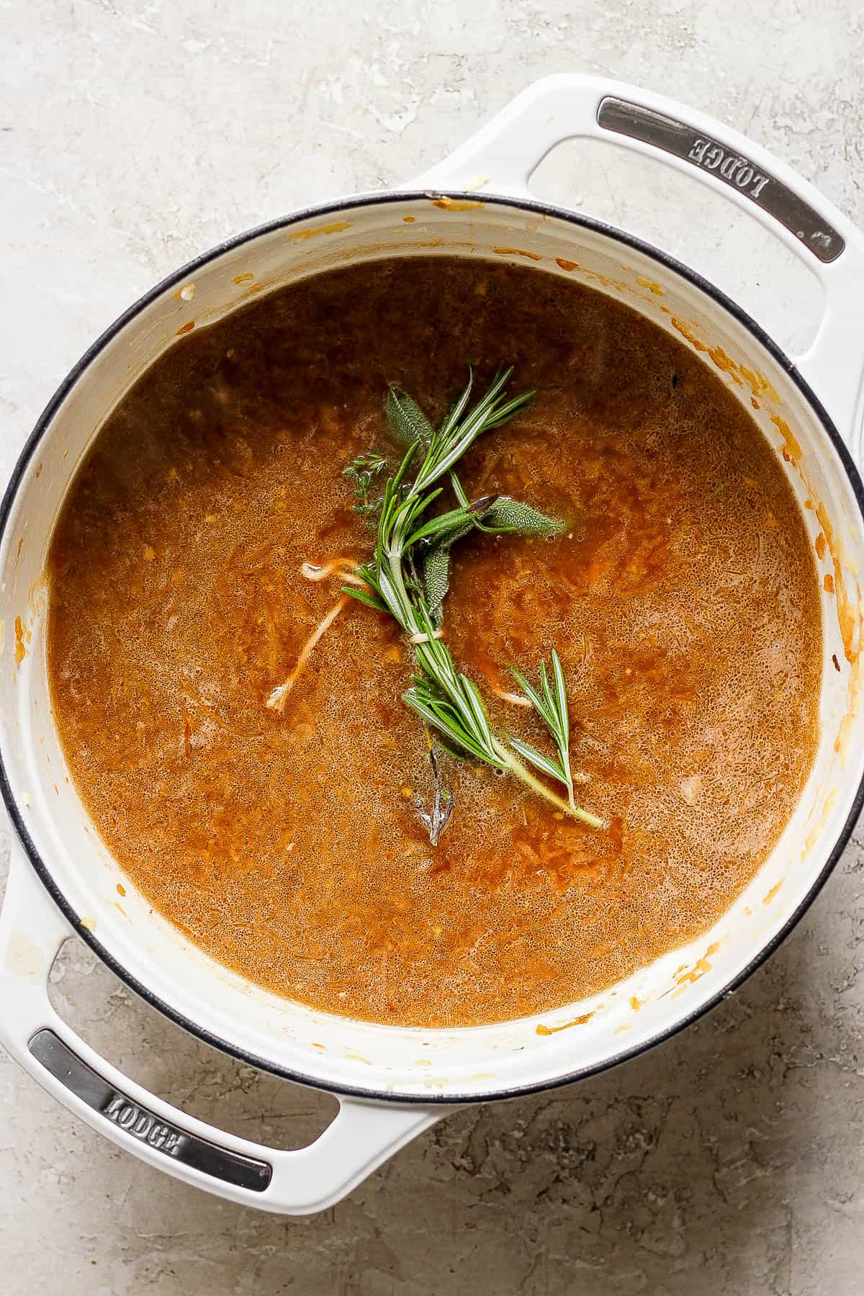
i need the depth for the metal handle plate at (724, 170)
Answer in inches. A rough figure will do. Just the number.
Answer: 18
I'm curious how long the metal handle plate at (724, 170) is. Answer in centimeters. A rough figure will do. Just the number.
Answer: 8
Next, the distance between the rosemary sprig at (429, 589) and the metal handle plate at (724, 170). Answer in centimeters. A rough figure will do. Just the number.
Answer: 16
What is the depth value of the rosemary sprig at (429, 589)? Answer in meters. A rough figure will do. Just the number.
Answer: 0.50
